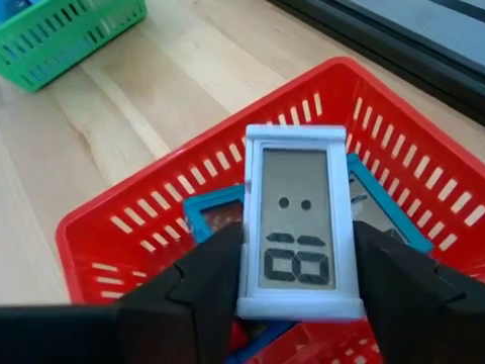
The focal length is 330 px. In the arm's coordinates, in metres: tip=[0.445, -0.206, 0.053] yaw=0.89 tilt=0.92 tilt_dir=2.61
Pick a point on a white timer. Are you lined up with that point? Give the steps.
White timer: at (296, 228)
Where the gripper would land if lowered straight down: (300, 235)
Offset right in the picture ≈ -0.001 m
Offset up in the picture ≈ -0.001 m
Picture right, in the arm's axes = (cos(yaw), sin(yaw)) = (cos(0.89), sin(0.89)) = (0.629, 0.777)
Picture up, in the arm's axes = (-sin(yaw), cos(yaw)) = (-0.777, 0.629)
Move = offset right × picture right + offset up × picture up = -0.001 × (0.629, 0.777) + (-0.001) × (-0.777, 0.629) = (0.000, -0.001) m
Goal = tip + move = (0.445, -0.206) + (0.000, -0.001) = (0.445, -0.207) m
Length of the move = √(0.000² + (-0.001)²) = 0.001 m
Lined up (within 0.02 m)? 0.001 < 0.02, so yes
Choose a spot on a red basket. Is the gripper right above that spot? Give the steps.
Red basket: at (421, 218)
Where the gripper would land if lowered straight down: (300, 235)
Offset right in the picture ≈ 0.054 m
Offset up in the picture ≈ 0.024 m
Picture right, in the arm's axes = (cos(yaw), sin(yaw)) = (cos(0.89), sin(0.89)) = (0.629, 0.777)
Picture up, in the arm's axes = (-sin(yaw), cos(yaw)) = (-0.777, 0.629)
Move = offset right × picture right + offset up × picture up = 0.054 × (0.629, 0.777) + 0.024 × (-0.777, 0.629) = (0.015, 0.057) m
Goal = tip + move = (0.445, -0.206) + (0.015, 0.057) = (0.460, -0.149) m
Length of the move = √(0.015² + 0.057²) = 0.059 m
Lined up (within 0.02 m)? 0.059 ≥ 0.02, so no
